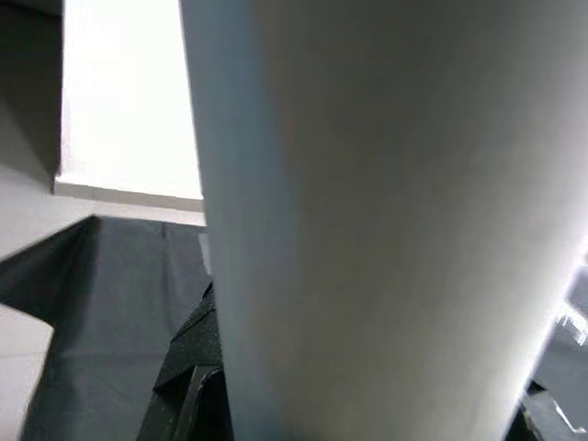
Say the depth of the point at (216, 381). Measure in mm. Approximately 64 mm.
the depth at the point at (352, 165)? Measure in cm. Approximately 4.3 cm.
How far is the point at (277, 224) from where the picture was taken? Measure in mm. Approximately 49 mm.
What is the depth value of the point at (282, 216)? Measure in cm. Approximately 4.8 cm.
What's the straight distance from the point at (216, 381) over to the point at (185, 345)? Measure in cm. Approximately 1.1 cm.
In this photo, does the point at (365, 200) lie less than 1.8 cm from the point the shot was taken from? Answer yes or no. No.
